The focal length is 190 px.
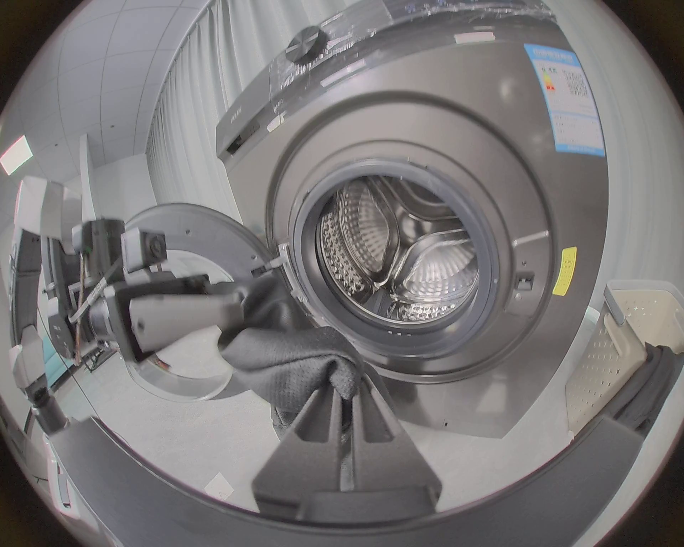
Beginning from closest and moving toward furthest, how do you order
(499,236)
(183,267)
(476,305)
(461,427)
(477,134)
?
1. (477,134)
2. (499,236)
3. (476,305)
4. (183,267)
5. (461,427)

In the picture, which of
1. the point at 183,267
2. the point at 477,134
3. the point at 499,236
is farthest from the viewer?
the point at 183,267

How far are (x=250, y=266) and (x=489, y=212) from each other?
36.9cm

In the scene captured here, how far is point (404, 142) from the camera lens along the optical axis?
172 millimetres

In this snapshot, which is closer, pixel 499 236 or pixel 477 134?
pixel 477 134

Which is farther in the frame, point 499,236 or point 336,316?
point 336,316

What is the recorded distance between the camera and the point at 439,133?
0.15m

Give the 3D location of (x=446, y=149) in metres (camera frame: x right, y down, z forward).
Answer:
(0.107, -0.127, 0.153)

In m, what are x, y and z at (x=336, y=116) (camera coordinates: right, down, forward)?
(-0.008, -0.194, 0.188)

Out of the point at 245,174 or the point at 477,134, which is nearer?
the point at 477,134

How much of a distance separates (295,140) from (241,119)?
137 mm

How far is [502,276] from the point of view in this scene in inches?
6.84

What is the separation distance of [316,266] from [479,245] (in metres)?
0.29

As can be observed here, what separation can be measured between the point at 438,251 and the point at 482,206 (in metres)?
0.35

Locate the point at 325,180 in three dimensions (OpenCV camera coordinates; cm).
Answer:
(-2.3, -12.6, 23.7)

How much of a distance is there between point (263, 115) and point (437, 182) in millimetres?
275

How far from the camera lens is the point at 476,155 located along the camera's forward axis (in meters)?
0.14

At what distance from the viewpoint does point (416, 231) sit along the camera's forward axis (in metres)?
0.48

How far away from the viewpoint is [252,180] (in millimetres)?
308

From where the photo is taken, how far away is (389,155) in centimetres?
18.6

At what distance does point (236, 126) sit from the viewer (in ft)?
0.84

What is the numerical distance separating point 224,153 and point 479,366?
2.012ft

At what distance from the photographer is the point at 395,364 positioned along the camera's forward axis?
1.104ft
